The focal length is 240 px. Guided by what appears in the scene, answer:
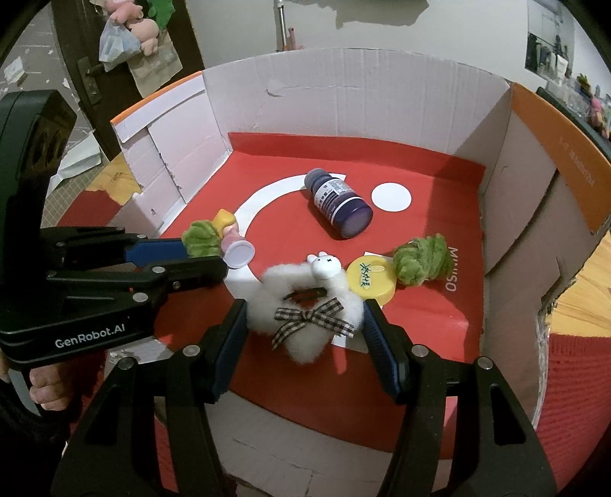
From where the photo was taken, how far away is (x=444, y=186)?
16.9 cm

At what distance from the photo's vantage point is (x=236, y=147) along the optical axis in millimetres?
241

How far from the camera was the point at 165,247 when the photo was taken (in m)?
0.140

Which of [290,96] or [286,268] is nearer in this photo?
[286,268]

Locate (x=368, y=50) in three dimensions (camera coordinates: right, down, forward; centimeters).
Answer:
(4.6, -14.1, 12.4)

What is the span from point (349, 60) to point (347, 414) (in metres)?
0.225

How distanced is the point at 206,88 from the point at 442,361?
0.914ft

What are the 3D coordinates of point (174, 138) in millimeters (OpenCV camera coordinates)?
(-121, -98, 180)

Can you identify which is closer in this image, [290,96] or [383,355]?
[383,355]

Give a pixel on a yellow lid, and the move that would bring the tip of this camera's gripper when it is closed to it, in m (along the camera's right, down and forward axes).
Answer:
(370, 278), offset (0.035, -0.018, -0.006)

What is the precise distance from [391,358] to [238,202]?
0.173 meters

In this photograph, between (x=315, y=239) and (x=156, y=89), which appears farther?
(x=156, y=89)

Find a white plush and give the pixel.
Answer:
(305, 306)

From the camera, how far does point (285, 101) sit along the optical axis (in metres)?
0.184

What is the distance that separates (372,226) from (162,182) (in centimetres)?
18.8

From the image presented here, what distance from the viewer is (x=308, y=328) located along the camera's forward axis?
0.325 ft

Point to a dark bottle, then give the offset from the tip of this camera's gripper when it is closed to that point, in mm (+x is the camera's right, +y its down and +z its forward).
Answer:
(338,202), offset (20, -63, 18)

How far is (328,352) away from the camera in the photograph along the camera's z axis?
0.112m

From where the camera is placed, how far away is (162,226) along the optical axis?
194mm

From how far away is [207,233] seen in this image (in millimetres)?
141
